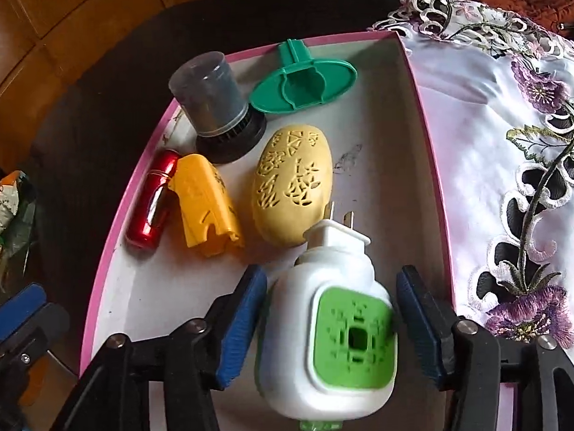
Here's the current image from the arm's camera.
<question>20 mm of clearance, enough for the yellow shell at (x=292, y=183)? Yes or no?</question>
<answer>No</answer>
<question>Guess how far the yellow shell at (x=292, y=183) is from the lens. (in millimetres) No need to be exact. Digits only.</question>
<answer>139</answer>
